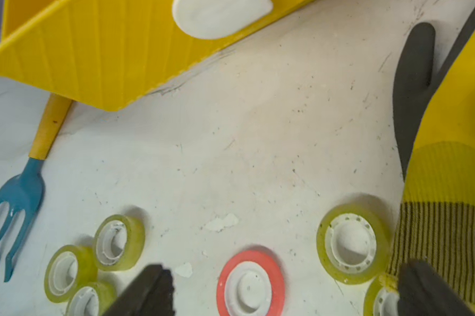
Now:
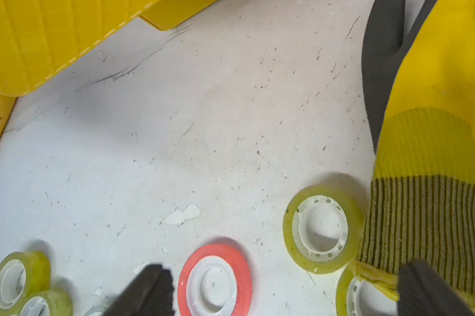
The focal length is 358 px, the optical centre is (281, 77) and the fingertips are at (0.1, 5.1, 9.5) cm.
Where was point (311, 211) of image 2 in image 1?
[342, 227]
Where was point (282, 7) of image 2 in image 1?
[320, 39]
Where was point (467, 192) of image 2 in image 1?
out of view
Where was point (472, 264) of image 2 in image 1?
out of view
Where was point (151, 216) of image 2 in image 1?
[192, 221]
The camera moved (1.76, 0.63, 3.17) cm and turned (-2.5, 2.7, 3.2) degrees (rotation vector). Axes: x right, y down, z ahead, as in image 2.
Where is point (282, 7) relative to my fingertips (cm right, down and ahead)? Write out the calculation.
In image 1: (320, 39)
Lens distortion: small
With the camera's turn undone = (320, 39) rotated by (2.5, -2.7, -3.2) degrees = (301, 22)
Parallax in x = 301 - 282 = 19 px
Pixels from centre = 301 - 281 = 20 px
Depth = (focal length * move right - pixels from centre * move ahead) / parallax = (358 * 1.76 - 20 * 3.17) / 19 = (630.08 - 63.4) / 19 = 566.68 / 19 = 29.8 cm
Right of the camera ~ 0.1 cm
Down from the camera ~ -5.5 cm
Offset = (right, down, depth) - fingertips = (0.1, -5.5, 29.8) - (0.1, 5.1, 9.5) = (0.0, -10.6, 20.3) cm
Between the fingers? no
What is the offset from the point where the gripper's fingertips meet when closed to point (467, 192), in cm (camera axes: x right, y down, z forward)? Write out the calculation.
In image 1: out of view, so can't triangulate
Depth ~ 17.5 cm
Right of the camera ~ 9.1 cm
Down from the camera ~ 5.3 cm
Offset = (right, down, depth) - fingertips = (9.1, 5.3, 17.5) - (0.1, 5.1, 9.5) = (9.0, 0.2, 8.0) cm
Between the fingers? no
